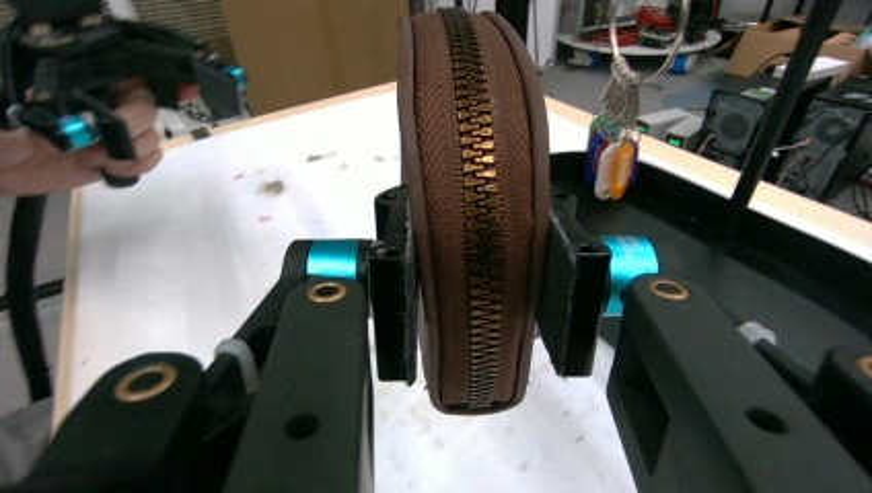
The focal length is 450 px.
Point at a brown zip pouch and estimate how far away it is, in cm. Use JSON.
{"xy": [474, 120], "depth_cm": 8.4}
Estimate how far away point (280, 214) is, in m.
0.400
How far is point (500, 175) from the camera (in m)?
0.087
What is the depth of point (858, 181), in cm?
147.4
